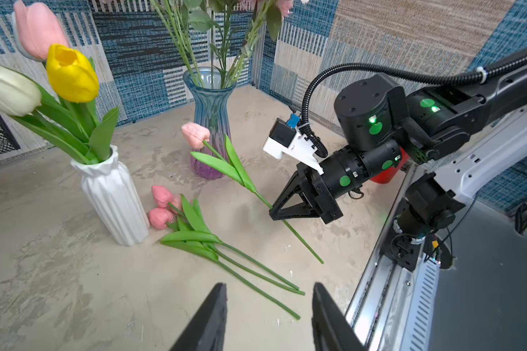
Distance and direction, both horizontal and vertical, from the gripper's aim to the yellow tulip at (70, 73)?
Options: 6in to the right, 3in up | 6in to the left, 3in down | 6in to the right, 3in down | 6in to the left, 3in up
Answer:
6in to the left, 3in up
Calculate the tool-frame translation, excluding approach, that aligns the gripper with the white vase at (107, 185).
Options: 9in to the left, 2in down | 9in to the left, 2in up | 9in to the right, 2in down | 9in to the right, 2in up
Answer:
9in to the left, 2in down
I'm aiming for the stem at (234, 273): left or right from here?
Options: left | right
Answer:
left
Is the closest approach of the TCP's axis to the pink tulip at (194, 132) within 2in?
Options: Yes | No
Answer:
No
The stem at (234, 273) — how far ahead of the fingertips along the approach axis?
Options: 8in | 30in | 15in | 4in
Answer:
8in
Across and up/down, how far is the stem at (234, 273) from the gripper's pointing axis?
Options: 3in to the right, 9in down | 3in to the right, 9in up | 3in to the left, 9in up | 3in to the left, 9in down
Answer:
3in to the left, 9in down
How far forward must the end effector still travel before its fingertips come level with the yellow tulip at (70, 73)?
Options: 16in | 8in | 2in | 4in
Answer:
4in
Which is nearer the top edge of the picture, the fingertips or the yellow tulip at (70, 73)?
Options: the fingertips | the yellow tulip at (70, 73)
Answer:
the yellow tulip at (70, 73)
